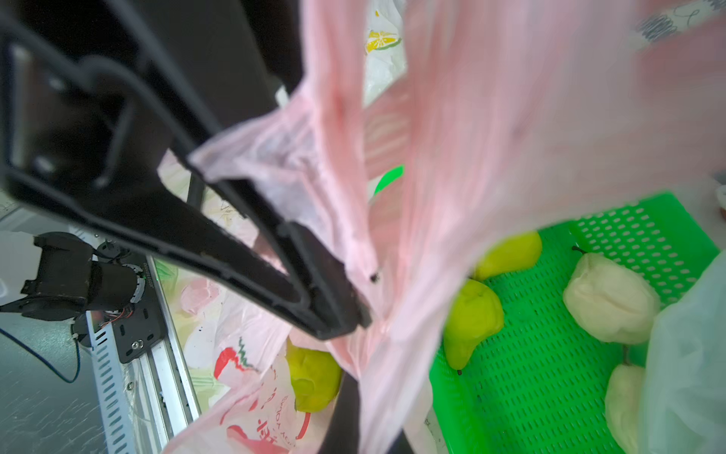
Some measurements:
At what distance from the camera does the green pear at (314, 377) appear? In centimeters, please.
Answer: Maybe 26.7 centimeters.
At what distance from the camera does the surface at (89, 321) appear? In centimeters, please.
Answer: Roughly 39.8 centimeters from the viewpoint.
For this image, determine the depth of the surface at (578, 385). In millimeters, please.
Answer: The surface at (578, 385) sits about 276 millimeters away.
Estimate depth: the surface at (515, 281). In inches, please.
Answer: Somewhere near 12.4 inches.
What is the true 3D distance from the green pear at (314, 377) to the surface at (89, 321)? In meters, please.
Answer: About 0.399 meters.
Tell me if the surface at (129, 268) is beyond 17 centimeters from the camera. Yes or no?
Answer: yes
